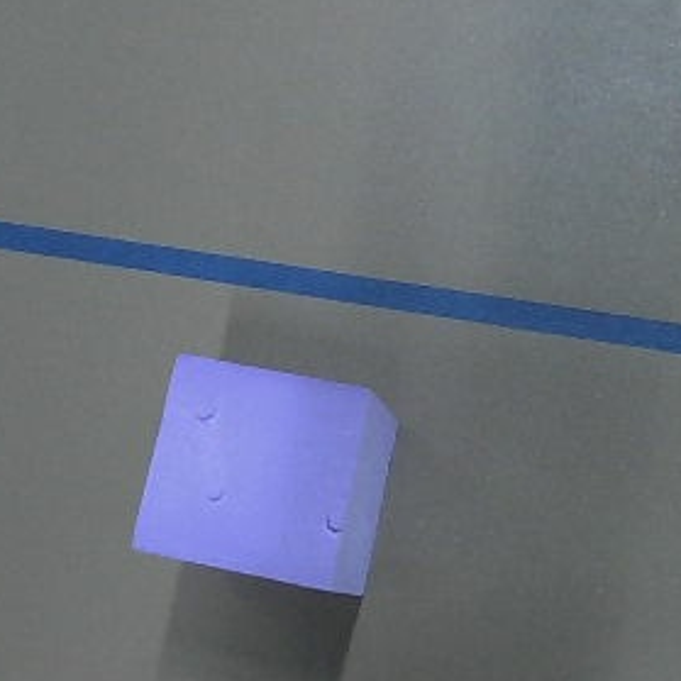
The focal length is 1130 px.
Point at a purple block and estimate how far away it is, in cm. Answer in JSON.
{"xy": [274, 457], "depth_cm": 32.8}
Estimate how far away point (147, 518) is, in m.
0.330
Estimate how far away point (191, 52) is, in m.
0.415
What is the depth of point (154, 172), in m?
0.411
